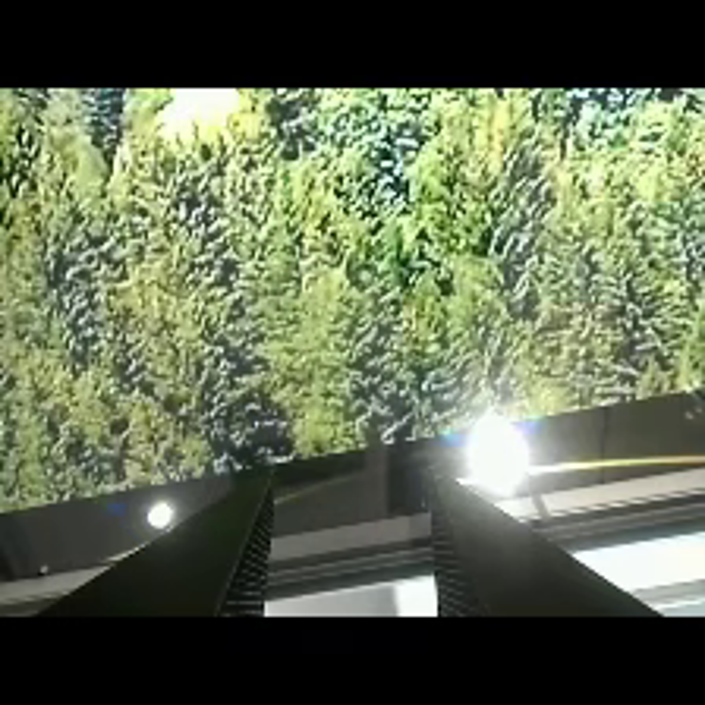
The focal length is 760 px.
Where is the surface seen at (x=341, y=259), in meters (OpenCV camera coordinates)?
(0.005, -0.041, 0.294)

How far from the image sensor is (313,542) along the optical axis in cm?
35.3

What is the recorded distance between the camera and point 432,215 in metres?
0.283

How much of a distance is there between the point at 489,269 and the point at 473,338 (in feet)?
0.094

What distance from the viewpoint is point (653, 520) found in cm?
33.4

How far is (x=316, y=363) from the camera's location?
0.312 m

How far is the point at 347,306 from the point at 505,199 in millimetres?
72

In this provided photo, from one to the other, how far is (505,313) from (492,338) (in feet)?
0.037

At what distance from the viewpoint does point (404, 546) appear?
0.349 metres

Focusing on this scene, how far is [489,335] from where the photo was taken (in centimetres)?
29.8

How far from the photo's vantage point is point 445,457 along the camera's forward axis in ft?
1.075

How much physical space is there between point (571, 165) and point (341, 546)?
194 mm

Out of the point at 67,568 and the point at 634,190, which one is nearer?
the point at 634,190

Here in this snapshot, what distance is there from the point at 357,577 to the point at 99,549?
126 mm

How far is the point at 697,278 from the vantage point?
0.281 m

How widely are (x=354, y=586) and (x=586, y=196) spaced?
0.675ft

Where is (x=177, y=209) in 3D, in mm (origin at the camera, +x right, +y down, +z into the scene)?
(-58, -60, 293)

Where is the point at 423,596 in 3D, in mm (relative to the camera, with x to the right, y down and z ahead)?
(45, 110, 359)

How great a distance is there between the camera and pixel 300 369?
1.028ft
